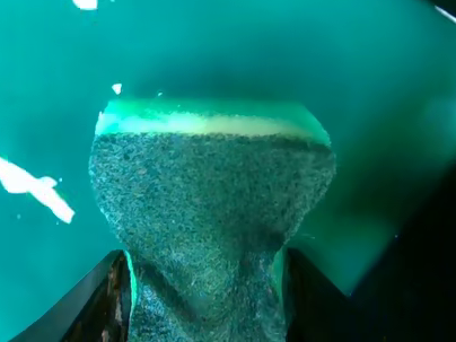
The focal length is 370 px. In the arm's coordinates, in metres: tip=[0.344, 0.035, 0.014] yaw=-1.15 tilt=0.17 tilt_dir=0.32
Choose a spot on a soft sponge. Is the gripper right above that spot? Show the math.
Soft sponge: pixel (213, 195)
Going straight down, the gripper lands at: (204, 269)
Offset right in the image: about 0.002 m
Offset up in the image: about 0.023 m
Image right, in the arm's axes = (cos(yaw), sin(yaw)) = (cos(-1.15), sin(-1.15)) = (0.408, -0.913)
Image up, in the arm's axes = (-sin(yaw), cos(yaw)) = (0.913, 0.408)
Move = offset right * image right + offset up * image up = 0.002 * (0.408, -0.913) + 0.023 * (0.913, 0.408) = (0.022, 0.008) m
Goal = tip + move = (0.344, 0.035) + (0.022, 0.008) = (0.366, 0.043) m
Length of the move = sqrt(0.022^2 + 0.008^2) = 0.023 m
Lined up (within 0.02 m)? 0.023 >= 0.02, so no
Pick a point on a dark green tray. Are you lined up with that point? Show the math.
Dark green tray: pixel (319, 27)
Going straight down, the gripper lands at: (204, 269)
Offset right in the image: about 0.031 m
Offset up in the image: about 0.060 m
Image right, in the arm's axes = (cos(yaw), sin(yaw)) = (cos(-1.15), sin(-1.15)) = (0.408, -0.913)
Image up, in the arm's axes = (-sin(yaw), cos(yaw)) = (0.913, 0.408)
Move = offset right * image right + offset up * image up = 0.031 * (0.408, -0.913) + 0.060 * (0.913, 0.408) = (0.067, -0.004) m
Goal = tip + move = (0.344, 0.035) + (0.067, -0.004) = (0.411, 0.031) m
Length of the move = sqrt(0.067^2 + (-0.004)^2) = 0.067 m
Lined up (within 0.02 m)? 0.067 >= 0.02, so no
